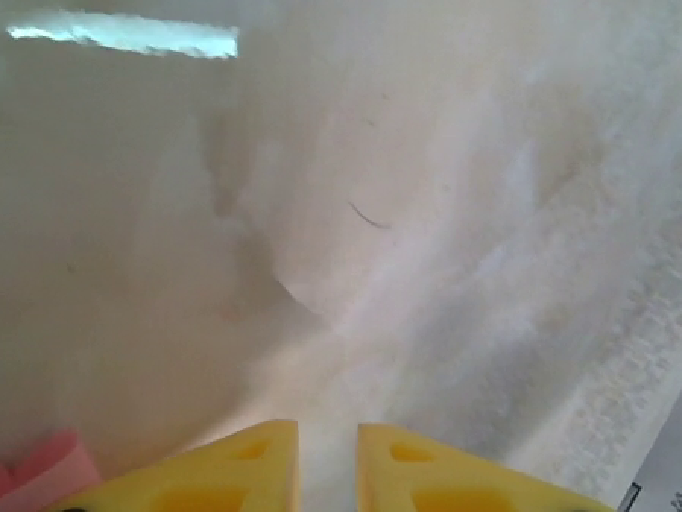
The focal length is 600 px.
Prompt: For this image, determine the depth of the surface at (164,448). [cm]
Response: ~8.9 centimetres

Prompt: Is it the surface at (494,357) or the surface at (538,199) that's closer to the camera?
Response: the surface at (538,199)

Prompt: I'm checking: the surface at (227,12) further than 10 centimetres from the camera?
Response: no

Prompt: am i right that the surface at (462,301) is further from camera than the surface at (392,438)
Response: yes

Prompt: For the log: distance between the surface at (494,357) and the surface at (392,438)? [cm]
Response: ~9.7 centimetres

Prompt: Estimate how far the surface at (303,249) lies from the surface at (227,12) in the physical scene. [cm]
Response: ~3.8 centimetres

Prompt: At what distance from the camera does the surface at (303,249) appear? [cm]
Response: ~9.1 centimetres

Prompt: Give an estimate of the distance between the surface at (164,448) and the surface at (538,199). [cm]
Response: ~10.2 centimetres

